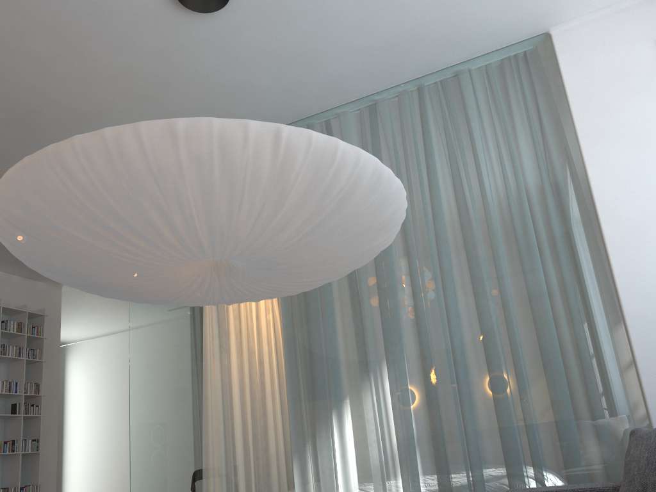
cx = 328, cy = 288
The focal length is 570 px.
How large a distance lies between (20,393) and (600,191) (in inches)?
195

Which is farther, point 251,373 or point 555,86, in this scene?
point 251,373

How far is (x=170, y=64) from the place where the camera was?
9.62ft

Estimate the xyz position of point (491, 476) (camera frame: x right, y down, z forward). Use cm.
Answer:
(76, 88, 264)

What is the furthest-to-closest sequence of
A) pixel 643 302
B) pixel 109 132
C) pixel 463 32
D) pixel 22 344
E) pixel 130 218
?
pixel 22 344 → pixel 463 32 → pixel 643 302 → pixel 130 218 → pixel 109 132

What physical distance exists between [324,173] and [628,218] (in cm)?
173

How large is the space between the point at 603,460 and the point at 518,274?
0.92 m

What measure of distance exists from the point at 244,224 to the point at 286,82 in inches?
69.0

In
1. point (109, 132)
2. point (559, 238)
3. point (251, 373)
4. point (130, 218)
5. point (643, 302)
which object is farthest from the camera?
point (251, 373)

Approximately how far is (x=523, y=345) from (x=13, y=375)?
4661 mm

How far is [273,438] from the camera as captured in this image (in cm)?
314

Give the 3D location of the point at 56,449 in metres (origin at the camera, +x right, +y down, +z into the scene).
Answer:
(-2.70, 1.59, 5.62)

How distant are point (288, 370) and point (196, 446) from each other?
0.74 metres

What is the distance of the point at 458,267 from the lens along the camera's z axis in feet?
9.58

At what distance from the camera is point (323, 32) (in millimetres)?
2830

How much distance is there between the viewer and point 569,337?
104 inches

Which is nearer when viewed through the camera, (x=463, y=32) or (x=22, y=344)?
(x=463, y=32)

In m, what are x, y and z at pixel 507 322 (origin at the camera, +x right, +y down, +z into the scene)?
(0.87, 0.17, 2.76)

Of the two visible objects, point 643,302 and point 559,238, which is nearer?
point 643,302

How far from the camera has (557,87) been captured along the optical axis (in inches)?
115

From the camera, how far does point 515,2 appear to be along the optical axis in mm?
2766

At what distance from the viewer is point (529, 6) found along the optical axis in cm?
281

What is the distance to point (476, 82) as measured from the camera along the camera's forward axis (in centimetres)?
310
